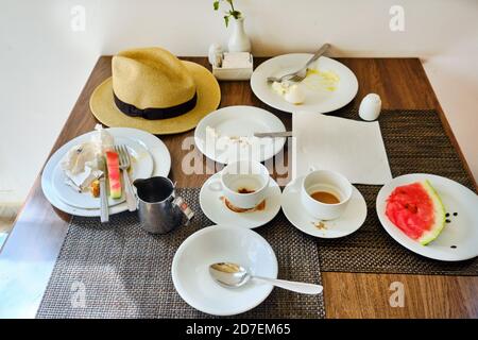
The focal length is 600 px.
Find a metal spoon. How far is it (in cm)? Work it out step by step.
Position in the image: (242, 277)
Endpoints: (209, 271), (321, 291)
Apparent size = √((321 − 209)² + (291 − 271)²) = 114 px
Physical size ≈ 18.0 cm
Distance from the camera = focal length × physical size / apparent size = 600 × 18.0 / 114 = 94.7 cm
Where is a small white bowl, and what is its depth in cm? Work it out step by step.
Position in the image: (222, 252)
Endpoints: (172, 277), (276, 260)
Apparent size = √((276 − 172)² + (277 − 260)²) = 105 px
Physical size ≈ 17.0 cm
Distance from the camera = focal length × physical size / apparent size = 600 × 17.0 / 105 = 97.1 cm
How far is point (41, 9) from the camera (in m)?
1.367
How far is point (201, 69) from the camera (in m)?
1.352
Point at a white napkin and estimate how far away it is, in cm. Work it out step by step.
Position in the image: (339, 148)
Endpoints: (293, 133), (388, 164)
Apparent size = √((388 − 293)² + (164 − 133)²) = 100 px
Physical size ≈ 19.2 cm
Distance from the camera = focal length × physical size / apparent size = 600 × 19.2 / 100 = 115.2 cm
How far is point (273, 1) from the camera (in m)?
1.311
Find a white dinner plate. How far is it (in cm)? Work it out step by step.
Position in the image: (116, 132)
Endpoints: (43, 190), (164, 143)
Apparent size = √((164 − 43)² + (190 − 143)²) = 130 px
Physical size ≈ 24.6 cm
Distance from the camera = focal length × physical size / apparent size = 600 × 24.6 / 130 = 113.5 cm
